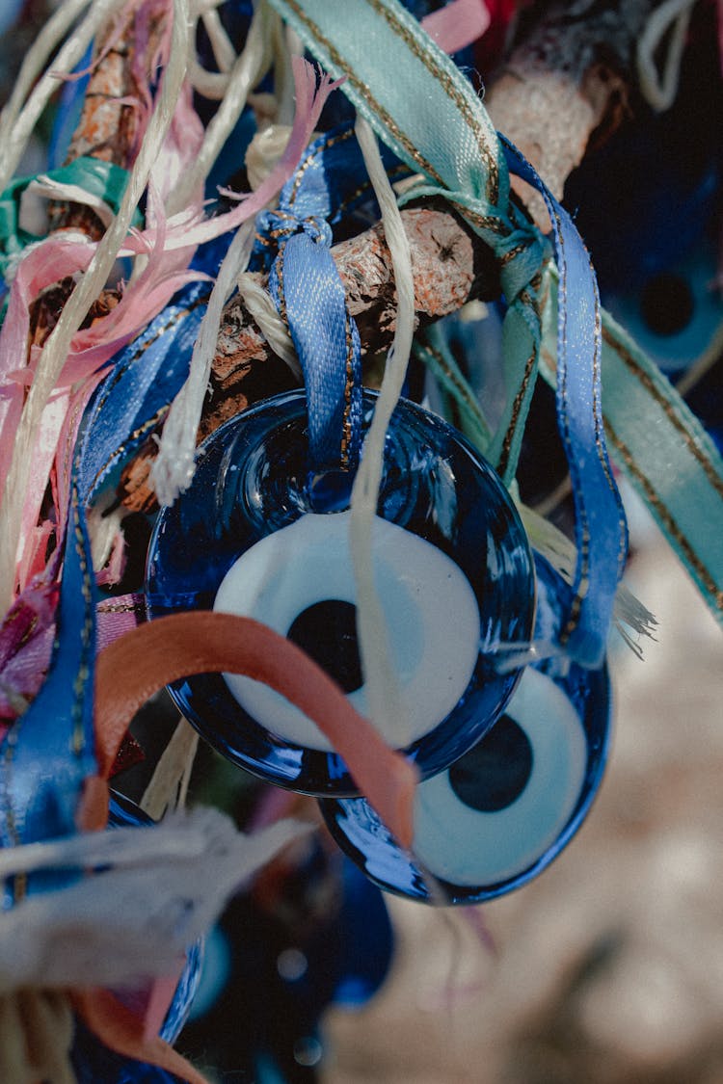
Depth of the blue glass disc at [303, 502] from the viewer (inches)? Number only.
6.4
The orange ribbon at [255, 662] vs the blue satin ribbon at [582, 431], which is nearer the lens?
orange ribbon
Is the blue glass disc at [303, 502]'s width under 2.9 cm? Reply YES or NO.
NO
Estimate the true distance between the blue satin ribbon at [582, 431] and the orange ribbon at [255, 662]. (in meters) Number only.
0.056
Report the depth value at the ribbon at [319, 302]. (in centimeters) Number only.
16.3
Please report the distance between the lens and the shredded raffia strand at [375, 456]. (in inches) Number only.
5.9
